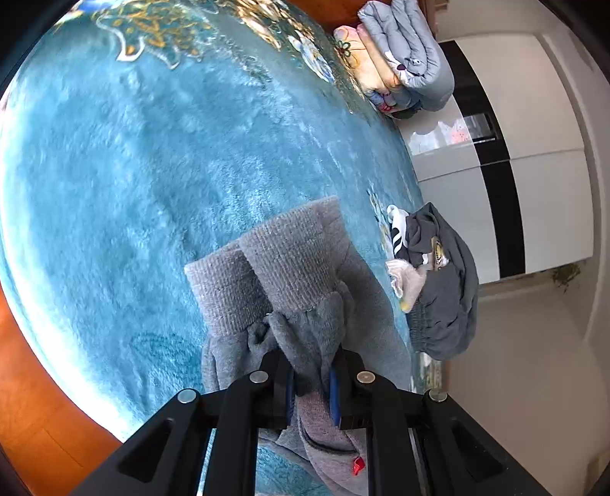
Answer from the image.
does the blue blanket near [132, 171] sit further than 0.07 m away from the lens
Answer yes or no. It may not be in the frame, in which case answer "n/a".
yes
